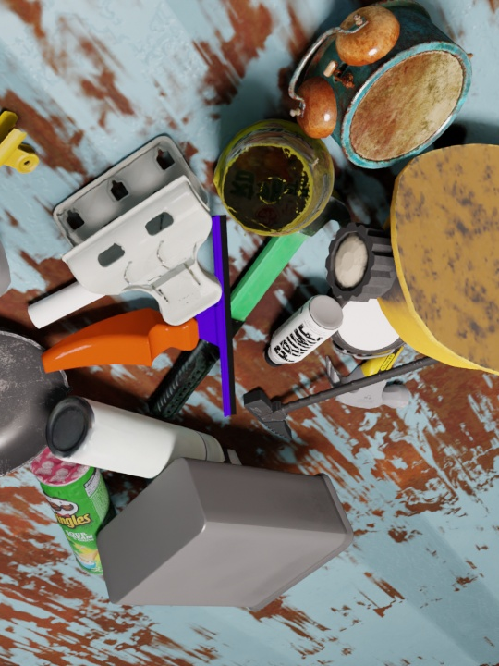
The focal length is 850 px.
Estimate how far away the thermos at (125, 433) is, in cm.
91.6
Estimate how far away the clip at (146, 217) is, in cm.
71.0
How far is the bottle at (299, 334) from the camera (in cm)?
87.8
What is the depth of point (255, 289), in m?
0.841
